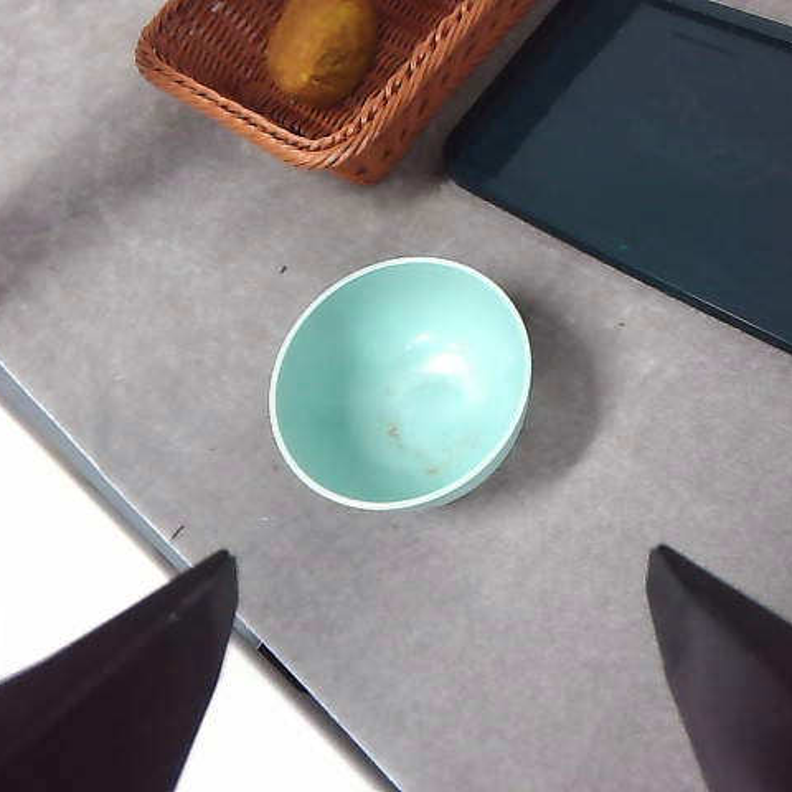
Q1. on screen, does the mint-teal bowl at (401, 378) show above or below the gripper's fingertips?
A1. Above.

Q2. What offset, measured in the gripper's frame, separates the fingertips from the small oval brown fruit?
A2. 0.069 metres left, 0.103 metres up, 0.364 metres forward.

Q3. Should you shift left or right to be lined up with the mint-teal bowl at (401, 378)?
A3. Left.

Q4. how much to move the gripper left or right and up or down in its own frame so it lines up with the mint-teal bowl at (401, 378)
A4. 0.021 metres left, 0.058 metres down.

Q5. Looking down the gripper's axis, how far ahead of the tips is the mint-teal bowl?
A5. 0.253 metres.

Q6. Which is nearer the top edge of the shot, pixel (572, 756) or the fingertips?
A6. The fingertips.

